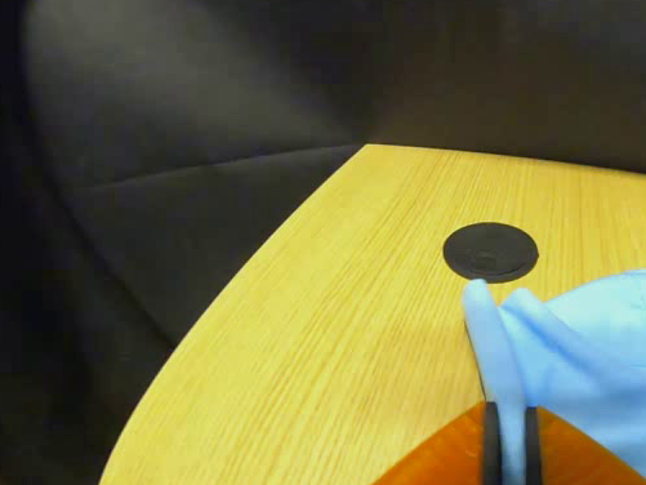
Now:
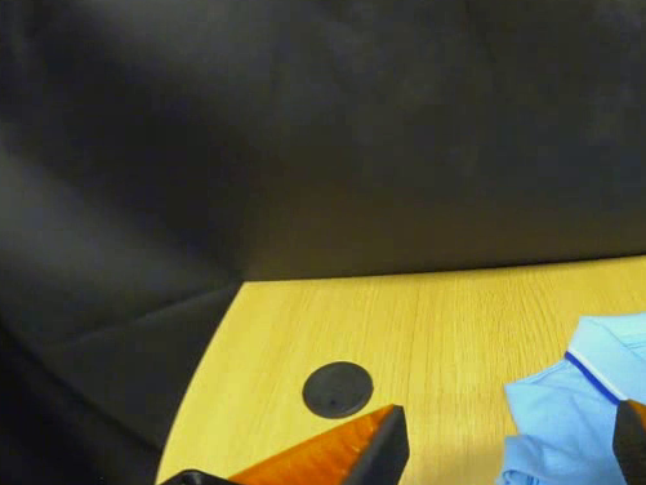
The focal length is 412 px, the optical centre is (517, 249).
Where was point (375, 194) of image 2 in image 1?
[578, 61]
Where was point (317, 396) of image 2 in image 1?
[464, 254]
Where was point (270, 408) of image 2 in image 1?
[392, 262]
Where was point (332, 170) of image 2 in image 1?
[542, 25]
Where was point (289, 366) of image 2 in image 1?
[424, 223]
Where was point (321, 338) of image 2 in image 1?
[468, 200]
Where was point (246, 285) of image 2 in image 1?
[369, 147]
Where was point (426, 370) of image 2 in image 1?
[600, 245]
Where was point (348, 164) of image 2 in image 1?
[563, 23]
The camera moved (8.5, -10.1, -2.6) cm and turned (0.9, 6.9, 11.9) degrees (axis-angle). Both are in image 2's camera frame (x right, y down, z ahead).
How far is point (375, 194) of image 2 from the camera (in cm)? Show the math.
Same point in image 1: (578, 61)
Lens distortion: too large to triangulate
Depth by eye ≈ 28.9 cm
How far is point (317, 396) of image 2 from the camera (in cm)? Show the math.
Same point in image 1: (464, 254)
Lens distortion: too large to triangulate
Depth by eye ≈ 25.0 cm
